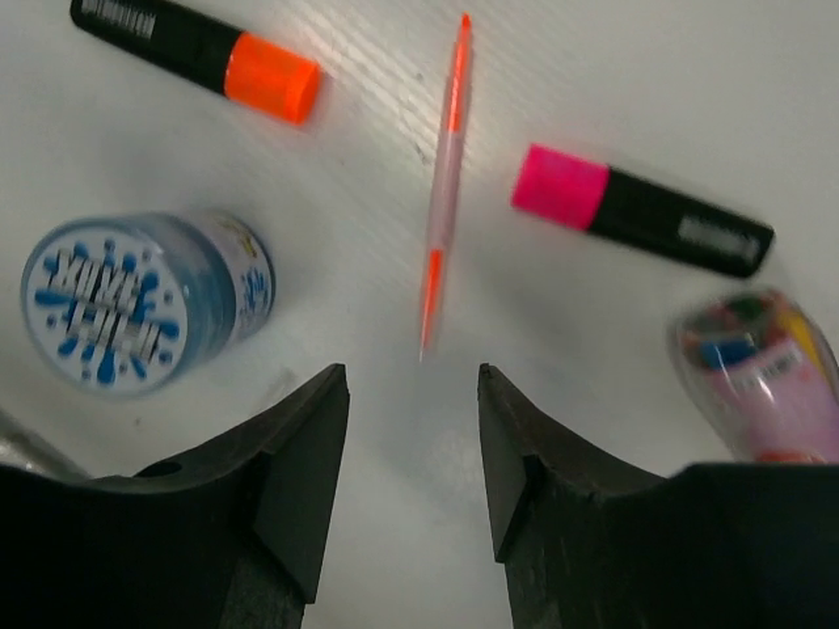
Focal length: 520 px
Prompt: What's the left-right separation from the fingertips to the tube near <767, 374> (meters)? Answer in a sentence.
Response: In the left-right direction, the tube near <767, 374> is displaced from the claw by 0.125 m right.

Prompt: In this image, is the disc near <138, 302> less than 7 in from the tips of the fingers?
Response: yes

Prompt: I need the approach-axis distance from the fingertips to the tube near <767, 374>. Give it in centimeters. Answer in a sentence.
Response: The remaining forward travel before the fingers are even with the tube near <767, 374> is 1.9 cm.

